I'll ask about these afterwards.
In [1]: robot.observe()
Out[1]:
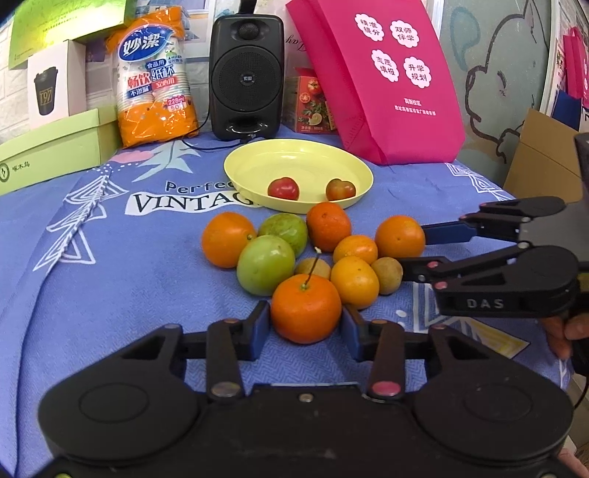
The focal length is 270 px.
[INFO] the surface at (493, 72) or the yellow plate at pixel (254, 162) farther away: The surface at (493, 72)
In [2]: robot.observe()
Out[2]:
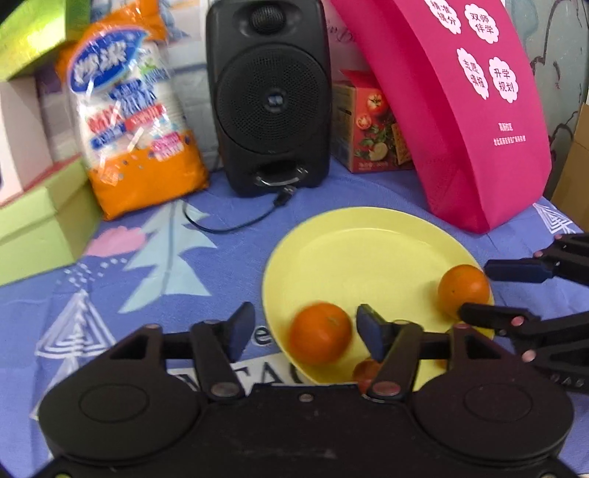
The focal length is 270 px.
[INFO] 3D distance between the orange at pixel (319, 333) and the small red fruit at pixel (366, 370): 3.5 centimetres
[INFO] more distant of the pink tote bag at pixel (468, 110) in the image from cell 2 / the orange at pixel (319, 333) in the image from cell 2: The pink tote bag
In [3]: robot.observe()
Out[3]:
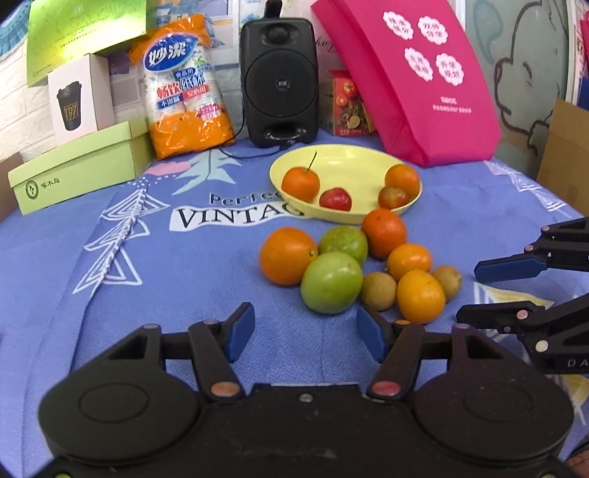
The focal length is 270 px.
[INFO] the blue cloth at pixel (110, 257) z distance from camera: 20.8 centimetres
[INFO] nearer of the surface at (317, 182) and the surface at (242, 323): The surface at (242, 323)
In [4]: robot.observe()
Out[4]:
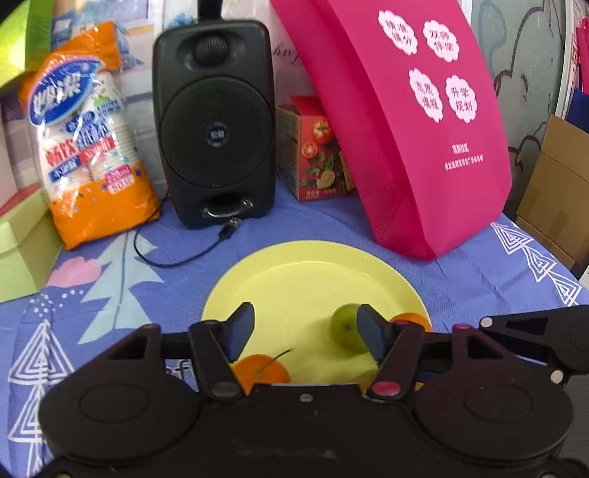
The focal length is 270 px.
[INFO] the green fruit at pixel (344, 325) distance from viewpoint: 19.3 centimetres
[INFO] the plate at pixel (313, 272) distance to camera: 26.1 centimetres
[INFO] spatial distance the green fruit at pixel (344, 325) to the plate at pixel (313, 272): 7.8 centimetres
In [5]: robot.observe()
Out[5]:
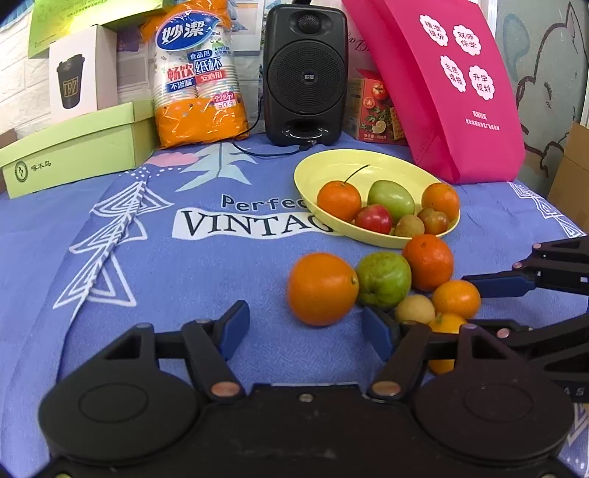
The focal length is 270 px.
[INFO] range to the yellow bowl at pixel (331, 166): 33.3 centimetres
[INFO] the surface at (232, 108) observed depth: 38.0 centimetres
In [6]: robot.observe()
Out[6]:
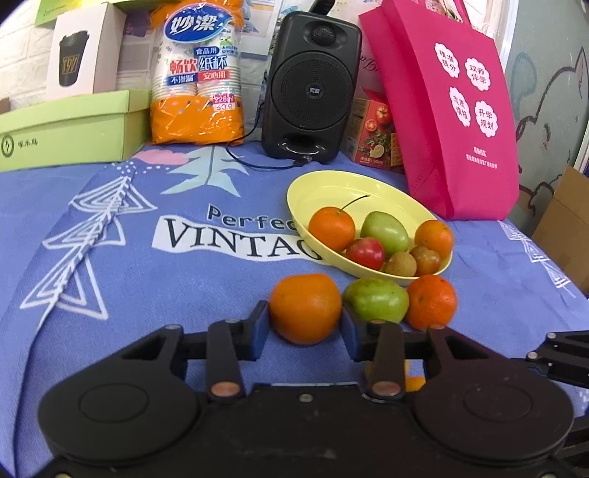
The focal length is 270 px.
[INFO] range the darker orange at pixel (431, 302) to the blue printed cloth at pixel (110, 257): 22.3 centimetres
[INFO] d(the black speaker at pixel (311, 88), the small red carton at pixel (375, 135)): 13.6 centimetres
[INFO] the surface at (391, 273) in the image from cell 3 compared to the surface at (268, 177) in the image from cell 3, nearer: The surface at (391, 273) in the image from cell 3
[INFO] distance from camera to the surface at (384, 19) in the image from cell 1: 40.5 centimetres
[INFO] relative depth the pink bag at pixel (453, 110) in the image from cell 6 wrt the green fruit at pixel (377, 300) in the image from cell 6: 19.1 centimetres
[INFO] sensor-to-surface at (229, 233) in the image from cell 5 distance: 21.9 centimetres
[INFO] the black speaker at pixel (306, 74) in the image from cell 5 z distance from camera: 34.1 centimetres
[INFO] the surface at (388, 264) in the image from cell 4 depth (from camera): 27.5 centimetres
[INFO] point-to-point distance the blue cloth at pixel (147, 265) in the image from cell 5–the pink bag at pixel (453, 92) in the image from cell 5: 45.9 centimetres
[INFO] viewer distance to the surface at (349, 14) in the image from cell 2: 24.7 centimetres
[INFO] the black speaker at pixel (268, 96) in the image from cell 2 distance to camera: 24.1 centimetres
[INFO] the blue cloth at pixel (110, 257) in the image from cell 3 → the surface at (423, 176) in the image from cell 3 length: 39.4 centimetres
